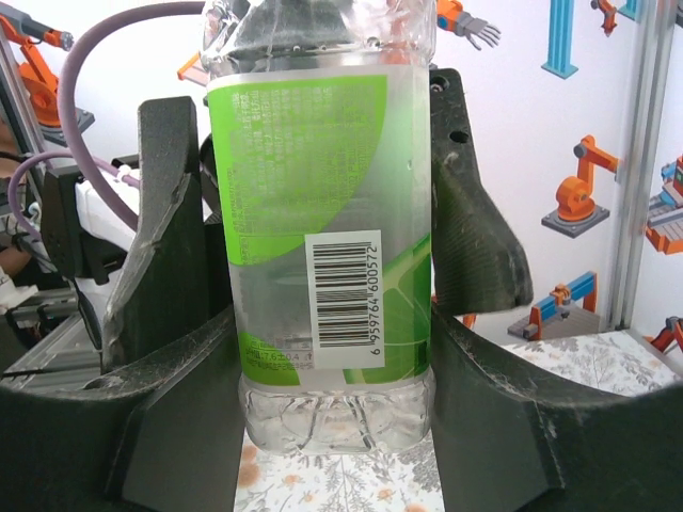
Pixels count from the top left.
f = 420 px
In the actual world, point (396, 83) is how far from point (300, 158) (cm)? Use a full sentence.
Measured in 3D, the distance from point (396, 83) to point (300, 158) is 2.5 cm.
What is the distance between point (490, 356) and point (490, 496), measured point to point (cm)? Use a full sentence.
Measured point to point, point (490, 356) and point (490, 496) are 2.8 cm apart.
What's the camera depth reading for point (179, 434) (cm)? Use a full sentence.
The picture puts point (179, 434) at a depth of 7.2 cm.
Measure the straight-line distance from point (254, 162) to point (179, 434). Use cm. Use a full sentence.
Point (179, 434) lies at a distance from point (254, 162) of about 5.5 cm.
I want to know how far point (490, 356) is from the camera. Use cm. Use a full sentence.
Point (490, 356) has a depth from the camera of 9.2 cm.
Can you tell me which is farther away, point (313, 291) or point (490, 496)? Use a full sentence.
As for point (313, 291) and point (490, 496), the farther away is point (313, 291).
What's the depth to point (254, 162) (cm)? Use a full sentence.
From the lens, point (254, 162) is about 9.1 cm away.
